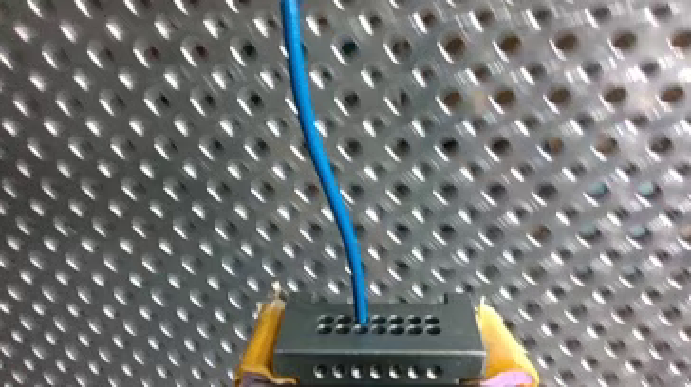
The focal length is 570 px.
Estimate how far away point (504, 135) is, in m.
0.23
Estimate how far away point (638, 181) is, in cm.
22.9
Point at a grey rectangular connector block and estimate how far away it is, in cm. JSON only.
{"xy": [416, 346], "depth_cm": 10.9}
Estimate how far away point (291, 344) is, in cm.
11.1
